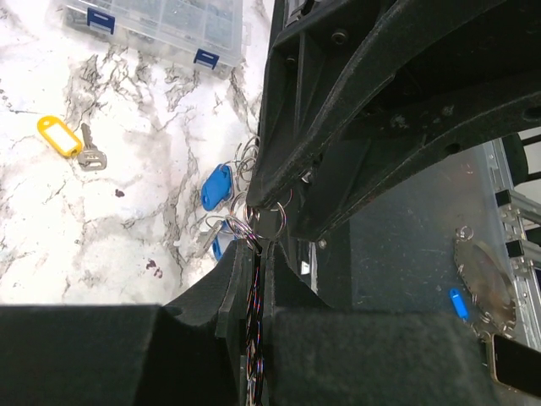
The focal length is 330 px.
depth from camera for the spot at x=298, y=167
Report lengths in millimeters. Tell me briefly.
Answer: In camera coordinates, the spot at x=298, y=167 has a depth of 137mm.
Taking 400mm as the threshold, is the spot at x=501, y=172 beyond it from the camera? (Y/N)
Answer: Y
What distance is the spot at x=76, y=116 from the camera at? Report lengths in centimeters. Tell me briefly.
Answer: From the lens, the spot at x=76, y=116 is about 33.9cm away.
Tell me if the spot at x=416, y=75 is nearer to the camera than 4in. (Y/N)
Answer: N
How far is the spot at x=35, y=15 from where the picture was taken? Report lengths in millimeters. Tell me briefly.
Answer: Measured from the camera, the spot at x=35, y=15 is 356mm away.
